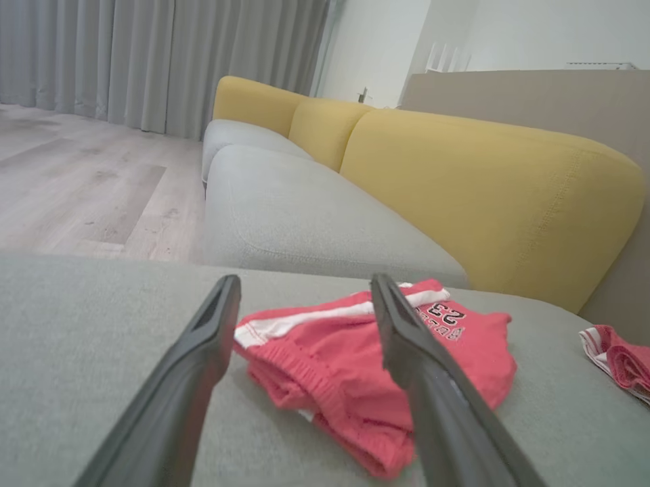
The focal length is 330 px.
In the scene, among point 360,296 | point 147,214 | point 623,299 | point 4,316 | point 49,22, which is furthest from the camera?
point 49,22

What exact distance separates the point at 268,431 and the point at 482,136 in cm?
92.6

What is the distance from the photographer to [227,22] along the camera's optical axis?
3.031 meters

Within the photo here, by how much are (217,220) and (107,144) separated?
2.076 meters

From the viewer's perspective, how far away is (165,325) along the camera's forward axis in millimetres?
260

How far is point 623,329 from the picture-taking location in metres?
0.790

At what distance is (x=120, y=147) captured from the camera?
225.6 centimetres

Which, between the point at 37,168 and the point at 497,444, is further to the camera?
the point at 37,168

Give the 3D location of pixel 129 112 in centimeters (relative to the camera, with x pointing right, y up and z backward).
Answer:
(-184.0, 124.0, -302.7)

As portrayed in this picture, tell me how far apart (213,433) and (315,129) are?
2064 mm

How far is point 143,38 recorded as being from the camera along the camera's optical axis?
2.857 metres

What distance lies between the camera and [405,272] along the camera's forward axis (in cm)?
67.6

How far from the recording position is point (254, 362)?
214mm

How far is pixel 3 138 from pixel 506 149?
2503 millimetres

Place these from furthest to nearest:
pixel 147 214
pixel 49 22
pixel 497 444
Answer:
pixel 49 22, pixel 147 214, pixel 497 444

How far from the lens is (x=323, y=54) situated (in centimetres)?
324.3

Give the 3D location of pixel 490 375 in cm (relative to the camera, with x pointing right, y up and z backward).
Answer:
(14.0, -11.2, -28.2)

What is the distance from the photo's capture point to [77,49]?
8.970 feet

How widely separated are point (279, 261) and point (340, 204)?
1.132 feet

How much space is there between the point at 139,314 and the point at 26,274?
0.410ft

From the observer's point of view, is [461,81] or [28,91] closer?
[461,81]

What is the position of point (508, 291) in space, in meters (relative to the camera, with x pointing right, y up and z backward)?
(0.412, -0.110, -0.765)

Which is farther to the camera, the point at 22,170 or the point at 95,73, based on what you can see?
the point at 95,73
